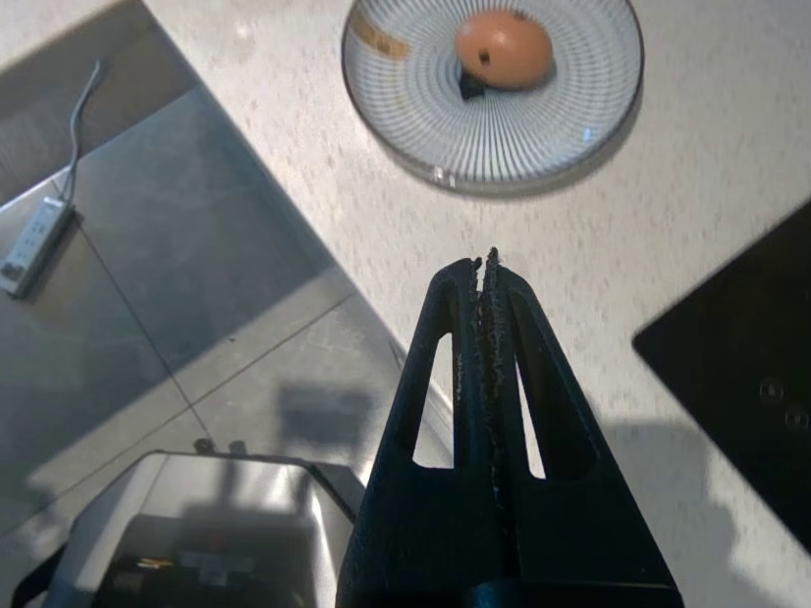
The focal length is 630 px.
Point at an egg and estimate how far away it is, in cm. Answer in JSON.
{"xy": [503, 39], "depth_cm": 35.6}
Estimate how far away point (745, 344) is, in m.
0.350
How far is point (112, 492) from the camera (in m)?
0.913
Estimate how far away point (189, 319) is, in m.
1.241
